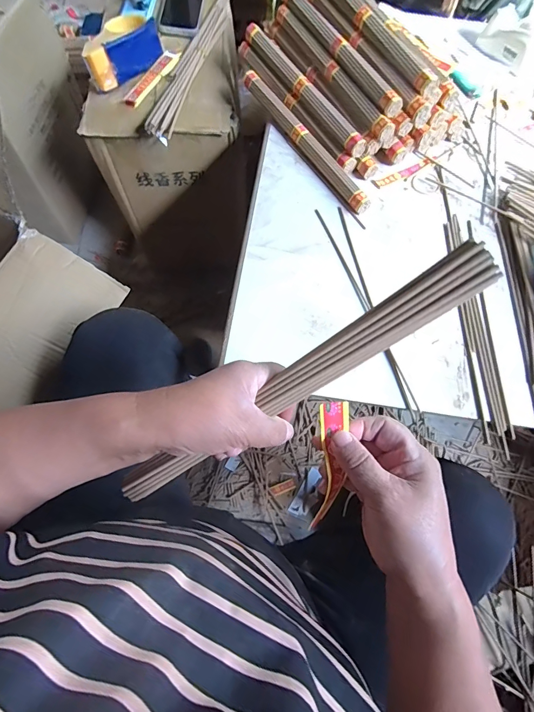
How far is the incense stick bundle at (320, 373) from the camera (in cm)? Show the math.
Endpoints: (127, 497), (489, 256)
True span ≈ 31.4 cm
Span in the image = √((489 − 127)² + (497 − 256)²) = 435 px
Focal length ≈ 360 px
Depth = focal length × true span ÷ span in the image = 360 × 31.4 ÷ 435 = 26.0 cm
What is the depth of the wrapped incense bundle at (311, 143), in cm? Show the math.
Endpoints: (243, 74), (364, 210)
True span ≈ 28.3 cm
Span in the image = √((364 − 243)² + (210 − 74)²) = 182 px
Depth = focal length × true span ÷ span in the image = 360 × 28.3 ÷ 182 = 56.0 cm
